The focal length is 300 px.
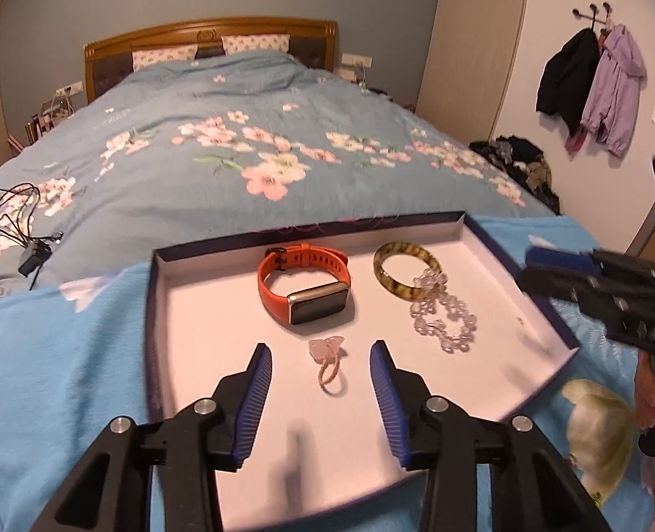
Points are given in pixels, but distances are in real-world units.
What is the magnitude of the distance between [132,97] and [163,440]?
1507 mm

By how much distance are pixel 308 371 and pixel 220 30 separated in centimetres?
211.6

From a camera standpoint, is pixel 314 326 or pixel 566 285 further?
pixel 314 326

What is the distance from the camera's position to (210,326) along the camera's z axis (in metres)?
0.18

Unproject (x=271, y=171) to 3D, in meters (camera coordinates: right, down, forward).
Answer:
(-0.090, -0.154, 0.457)

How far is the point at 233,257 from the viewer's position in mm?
216

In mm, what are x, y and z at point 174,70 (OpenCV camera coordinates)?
(-856, -1124, 1236)

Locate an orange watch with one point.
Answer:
(302, 283)

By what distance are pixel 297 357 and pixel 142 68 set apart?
1956mm

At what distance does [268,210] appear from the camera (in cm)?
40.1

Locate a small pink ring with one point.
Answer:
[326,364]

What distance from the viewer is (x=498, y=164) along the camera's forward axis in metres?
1.38

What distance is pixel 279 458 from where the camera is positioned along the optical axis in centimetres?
13.0

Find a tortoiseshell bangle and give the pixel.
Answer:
[393,277]

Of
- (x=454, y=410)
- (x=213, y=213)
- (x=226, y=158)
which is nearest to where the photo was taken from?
(x=454, y=410)

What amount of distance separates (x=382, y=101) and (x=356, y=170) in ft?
2.73

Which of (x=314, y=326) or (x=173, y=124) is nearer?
(x=314, y=326)

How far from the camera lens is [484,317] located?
222mm

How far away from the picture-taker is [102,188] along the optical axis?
1.249 feet

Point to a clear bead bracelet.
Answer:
(446, 320)

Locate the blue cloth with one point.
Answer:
(53, 373)

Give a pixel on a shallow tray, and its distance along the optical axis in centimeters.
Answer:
(158, 311), 17.0 centimeters

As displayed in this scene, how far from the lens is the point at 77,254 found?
288 mm
